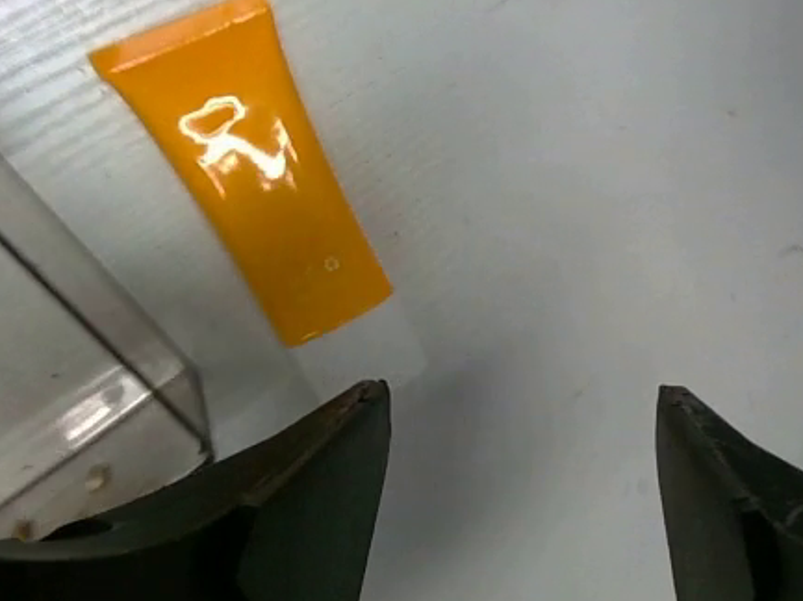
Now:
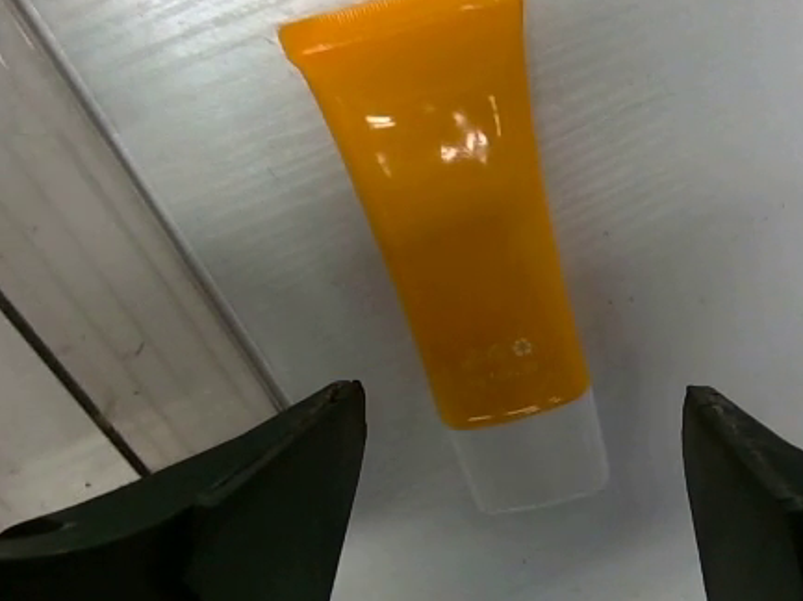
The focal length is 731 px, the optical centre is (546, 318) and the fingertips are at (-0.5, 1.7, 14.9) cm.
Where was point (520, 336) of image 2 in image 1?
[328, 255]
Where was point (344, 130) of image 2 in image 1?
[158, 129]
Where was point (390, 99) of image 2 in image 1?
[188, 99]
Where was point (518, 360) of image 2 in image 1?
[330, 275]
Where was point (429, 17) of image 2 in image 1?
[204, 34]
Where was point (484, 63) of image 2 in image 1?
[254, 63]
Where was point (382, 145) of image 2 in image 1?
[191, 134]
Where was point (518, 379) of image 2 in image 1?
[333, 291]
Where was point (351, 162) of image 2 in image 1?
[170, 155]
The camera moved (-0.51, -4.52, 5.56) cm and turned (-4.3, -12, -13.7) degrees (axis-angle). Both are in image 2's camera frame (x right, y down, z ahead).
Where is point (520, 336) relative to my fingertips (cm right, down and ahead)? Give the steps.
In image 1: (328, 255)
Lens distortion: small
With the camera's turn undone = (328, 255) rotated by (4.3, 12, 13.7) degrees = (511, 172)
Shift in y = 172 - 336 = -164 px
Pixels from centre = 172 - 318 = -146 px
Depth = (focal length * move down - pixels from centre * move ahead) / shift = (731 * (-4.52) - (-146) * 5.56) / (-164) = (-3304.12 - (-811.76)) / (-164) = -2492.36 / (-164) = 15.2 cm
Right of the camera = (x - centre x) * depth / focal length = (520 - 546) * 15.2 / 731 = -0.5 cm
Down from the camera = (y - centre y) * depth / focal length = (336 - 318) * 15.2 / 731 = 0.4 cm
From the fingertips = (right, down, depth) - fingertips = (-0.5, 0.4, 15.2) - (-0.5, 1.7, 14.9) = (0.0, -1.3, 0.3) cm
Is that point where the fingertips would close? maybe
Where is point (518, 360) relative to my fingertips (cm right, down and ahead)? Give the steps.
In image 1: (330, 275)
Lens distortion: small
With the camera's turn undone = (330, 275) rotated by (4.3, 12, 13.7) degrees = (509, 192)
Shift in y = 192 - 360 = -168 px
Pixels from centre = 192 - 318 = -126 px
Depth = (focal length * move down - pixels from centre * move ahead) / shift = (731 * (-4.52) - (-126) * 5.56) / (-168) = (-3304.12 - (-700.56)) / (-168) = -2603.56 / (-168) = 15.5 cm
Right of the camera = (x - centre x) * depth / focal length = (518 - 546) * 15.5 / 731 = -0.6 cm
Down from the camera = (y - centre y) * depth / focal length = (360 - 318) * 15.5 / 731 = 0.9 cm
From the fingertips = (right, down, depth) - fingertips = (-0.6, 0.9, 15.5) - (-0.5, 1.7, 14.9) = (-0.1, -0.8, 0.6) cm
Is that point where the fingertips would close? maybe
